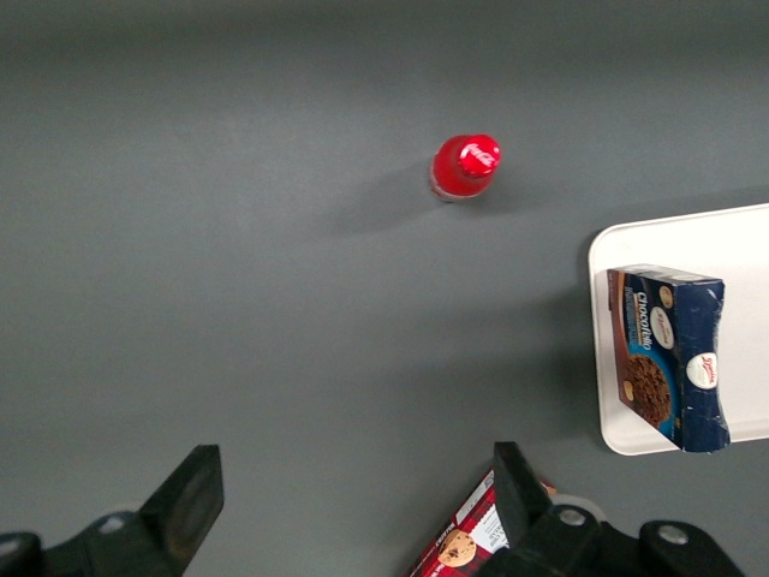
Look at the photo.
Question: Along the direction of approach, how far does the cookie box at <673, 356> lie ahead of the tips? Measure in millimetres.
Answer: 215 mm along the approach axis.

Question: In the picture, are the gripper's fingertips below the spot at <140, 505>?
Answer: No.

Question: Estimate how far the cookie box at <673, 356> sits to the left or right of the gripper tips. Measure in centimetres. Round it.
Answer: Estimate: 25 cm right.

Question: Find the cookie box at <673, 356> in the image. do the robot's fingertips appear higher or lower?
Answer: In the image, the robot's fingertips appear lower than the cookie box at <673, 356>.

